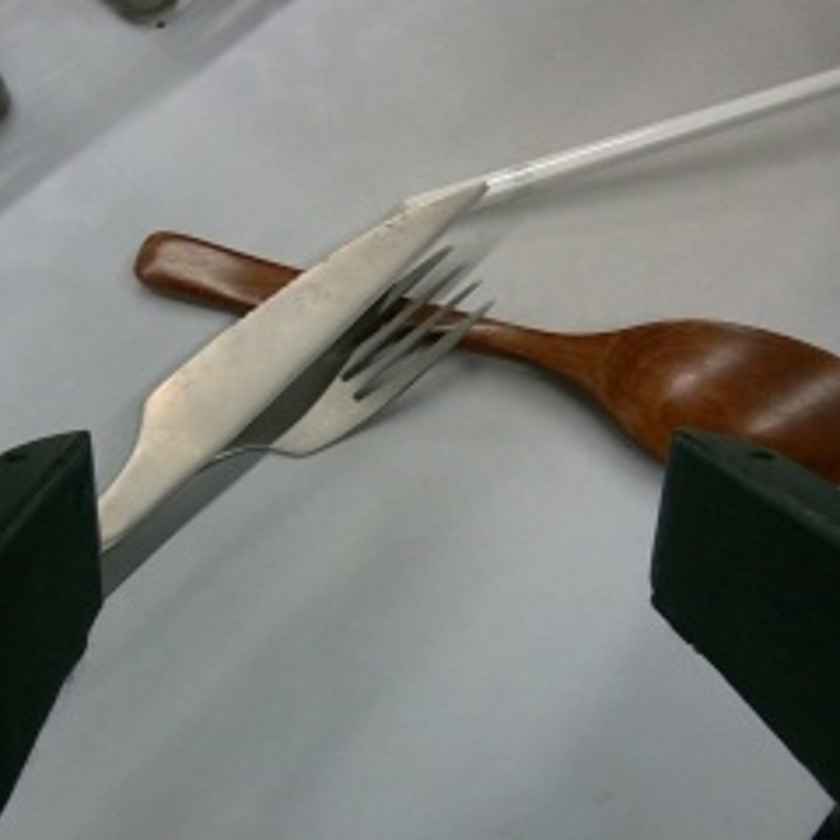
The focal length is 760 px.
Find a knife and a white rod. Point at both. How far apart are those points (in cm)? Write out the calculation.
Knife: pixel (232, 376), depth ≈ 17.3 cm
White rod: pixel (582, 159), depth ≈ 21.2 cm
Difference across the image ≈ 11.3 cm
Depth difference = 21.2 − 17.3 = 3.9 cm
Total distance = √(difference across the image² + depth difference²) = √(11.3² + 3.9²) = 12.0 cm
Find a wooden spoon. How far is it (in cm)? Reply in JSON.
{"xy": [701, 376], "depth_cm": 17.4}
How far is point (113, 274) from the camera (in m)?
0.20
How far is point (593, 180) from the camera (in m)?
0.21
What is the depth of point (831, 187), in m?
0.21
